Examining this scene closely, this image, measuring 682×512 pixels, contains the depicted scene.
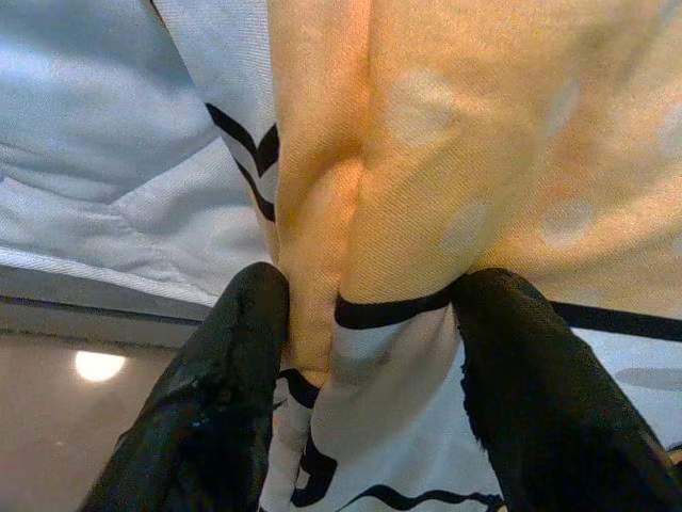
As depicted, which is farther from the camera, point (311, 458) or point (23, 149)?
point (23, 149)

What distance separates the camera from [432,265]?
7.8 cm

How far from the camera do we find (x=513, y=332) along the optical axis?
7.3 cm

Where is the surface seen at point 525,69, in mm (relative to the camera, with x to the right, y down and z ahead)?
(28, -27, 65)

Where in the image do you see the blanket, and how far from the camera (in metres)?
[425,160], 0.067 metres

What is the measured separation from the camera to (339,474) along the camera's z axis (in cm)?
12.2

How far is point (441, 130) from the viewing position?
0.065 m

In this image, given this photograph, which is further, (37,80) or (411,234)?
(37,80)

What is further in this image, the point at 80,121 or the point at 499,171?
the point at 80,121

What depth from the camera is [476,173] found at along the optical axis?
0.070 m

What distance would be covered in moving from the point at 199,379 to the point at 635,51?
0.089m

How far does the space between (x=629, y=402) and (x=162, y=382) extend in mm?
67

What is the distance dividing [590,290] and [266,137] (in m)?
0.084

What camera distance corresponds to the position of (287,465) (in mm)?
121

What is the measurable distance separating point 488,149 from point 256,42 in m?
0.046

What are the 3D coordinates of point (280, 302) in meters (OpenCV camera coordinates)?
(-0.012, 0.011, 0.090)

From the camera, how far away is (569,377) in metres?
0.063

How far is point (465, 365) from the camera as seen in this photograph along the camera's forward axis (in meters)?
0.091
